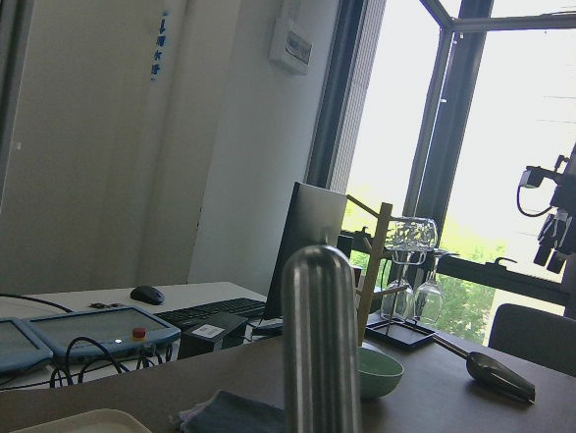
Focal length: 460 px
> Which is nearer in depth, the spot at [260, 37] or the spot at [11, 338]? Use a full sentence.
Between the spot at [260, 37] and the spot at [11, 338], the one more in the foreground is the spot at [11, 338].
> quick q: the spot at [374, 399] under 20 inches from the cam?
No
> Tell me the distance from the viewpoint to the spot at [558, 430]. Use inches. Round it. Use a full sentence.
The distance from the camera to the spot at [558, 430] comes out to 31 inches.
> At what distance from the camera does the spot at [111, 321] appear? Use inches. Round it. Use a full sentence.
From where the picture was taken, the spot at [111, 321] is about 44 inches away.
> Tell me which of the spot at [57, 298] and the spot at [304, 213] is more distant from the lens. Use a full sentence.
From the camera's viewpoint, the farther of the spot at [57, 298] and the spot at [304, 213] is the spot at [57, 298].
